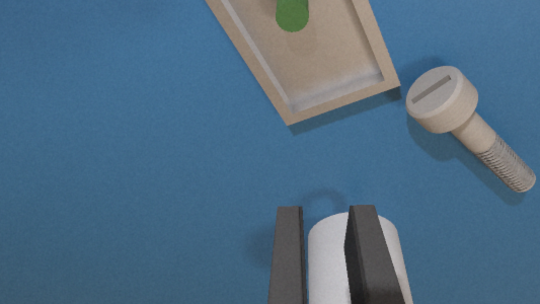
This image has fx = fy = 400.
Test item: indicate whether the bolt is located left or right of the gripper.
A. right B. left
A
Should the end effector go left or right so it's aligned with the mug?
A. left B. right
B
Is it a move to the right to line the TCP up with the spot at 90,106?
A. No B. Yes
A
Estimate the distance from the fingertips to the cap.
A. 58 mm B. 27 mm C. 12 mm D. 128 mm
D
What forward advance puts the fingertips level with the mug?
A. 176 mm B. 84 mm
B
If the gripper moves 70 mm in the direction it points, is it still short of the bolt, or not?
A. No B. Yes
B
